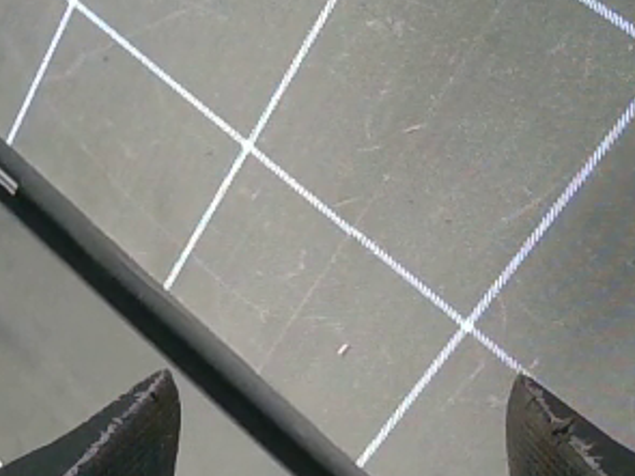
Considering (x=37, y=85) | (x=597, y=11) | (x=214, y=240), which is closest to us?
(x=597, y=11)

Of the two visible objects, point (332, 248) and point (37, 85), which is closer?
point (332, 248)

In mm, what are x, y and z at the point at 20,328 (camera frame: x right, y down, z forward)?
(-135, 41, 387)

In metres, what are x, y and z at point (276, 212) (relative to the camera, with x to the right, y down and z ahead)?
(-0.015, -0.009, 0.322)

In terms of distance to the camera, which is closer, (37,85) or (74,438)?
(74,438)

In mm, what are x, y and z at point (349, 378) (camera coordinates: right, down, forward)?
(12, 52, 313)

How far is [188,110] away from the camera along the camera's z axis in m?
0.338

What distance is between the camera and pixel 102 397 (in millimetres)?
367

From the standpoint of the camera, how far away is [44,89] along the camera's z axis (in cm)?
37.2

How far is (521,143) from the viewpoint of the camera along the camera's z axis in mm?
276

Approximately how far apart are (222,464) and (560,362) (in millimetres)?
145

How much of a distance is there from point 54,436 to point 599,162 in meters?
0.264

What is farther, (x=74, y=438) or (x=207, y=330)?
(x=207, y=330)

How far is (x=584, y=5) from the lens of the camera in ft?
0.867

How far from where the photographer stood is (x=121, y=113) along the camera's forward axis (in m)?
0.353

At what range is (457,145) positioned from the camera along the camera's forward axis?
287mm

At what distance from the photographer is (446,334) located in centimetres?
29.4

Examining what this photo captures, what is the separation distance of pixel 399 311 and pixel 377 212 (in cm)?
3.6

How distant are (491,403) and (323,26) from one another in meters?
0.146

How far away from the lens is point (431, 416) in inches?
11.76

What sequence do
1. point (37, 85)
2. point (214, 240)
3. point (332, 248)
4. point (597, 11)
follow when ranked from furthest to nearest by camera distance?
point (37, 85) > point (214, 240) > point (332, 248) > point (597, 11)

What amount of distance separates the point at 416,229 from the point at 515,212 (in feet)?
0.118

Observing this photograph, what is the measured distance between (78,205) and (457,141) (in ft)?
0.563
